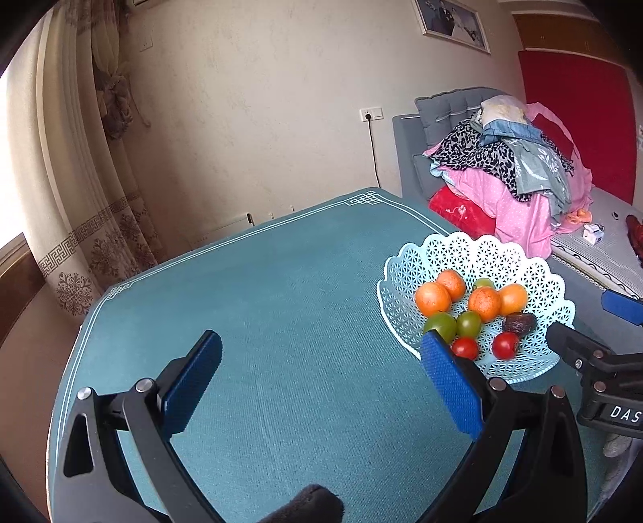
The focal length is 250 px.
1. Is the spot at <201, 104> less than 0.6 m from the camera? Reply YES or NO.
NO
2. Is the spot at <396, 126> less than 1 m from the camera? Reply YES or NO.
NO
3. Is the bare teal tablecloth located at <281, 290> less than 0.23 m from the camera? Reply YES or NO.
NO
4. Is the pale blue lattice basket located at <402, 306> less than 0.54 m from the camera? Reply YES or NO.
YES
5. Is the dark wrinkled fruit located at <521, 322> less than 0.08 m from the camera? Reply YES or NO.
NO
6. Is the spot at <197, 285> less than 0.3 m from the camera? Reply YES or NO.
NO
